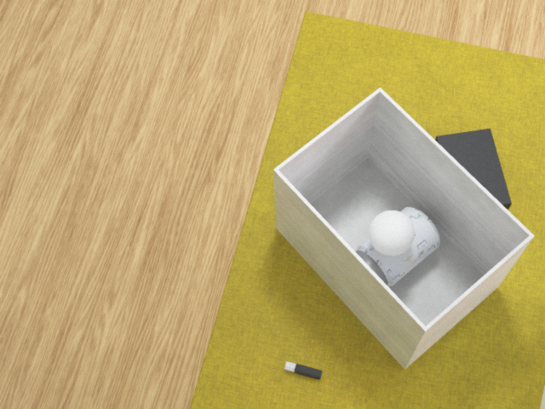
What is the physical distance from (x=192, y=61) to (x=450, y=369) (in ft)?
4.940

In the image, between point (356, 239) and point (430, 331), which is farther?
point (356, 239)

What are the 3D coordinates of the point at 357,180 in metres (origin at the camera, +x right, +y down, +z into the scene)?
(0.139, -0.040, 1.431)

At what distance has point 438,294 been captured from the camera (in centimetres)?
135.2

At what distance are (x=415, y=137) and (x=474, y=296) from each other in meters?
0.240

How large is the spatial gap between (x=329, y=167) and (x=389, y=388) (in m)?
0.346

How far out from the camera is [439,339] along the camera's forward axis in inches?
52.23

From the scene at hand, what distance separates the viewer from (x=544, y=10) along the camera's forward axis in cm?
260.6

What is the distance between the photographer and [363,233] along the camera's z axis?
139.5 cm

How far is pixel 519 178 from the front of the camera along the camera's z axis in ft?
4.691

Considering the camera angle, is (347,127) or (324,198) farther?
(324,198)

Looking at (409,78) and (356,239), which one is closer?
(356,239)

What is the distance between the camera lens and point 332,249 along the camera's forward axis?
121.5cm

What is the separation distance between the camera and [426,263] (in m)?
1.372

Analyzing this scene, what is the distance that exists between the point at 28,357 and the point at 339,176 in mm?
1172

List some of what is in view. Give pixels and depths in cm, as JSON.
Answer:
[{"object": "ball", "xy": [392, 233], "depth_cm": 124.1}]

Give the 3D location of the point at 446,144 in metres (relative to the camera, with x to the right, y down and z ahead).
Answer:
(0.275, -0.095, 1.376)

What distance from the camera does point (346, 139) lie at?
130.1 centimetres
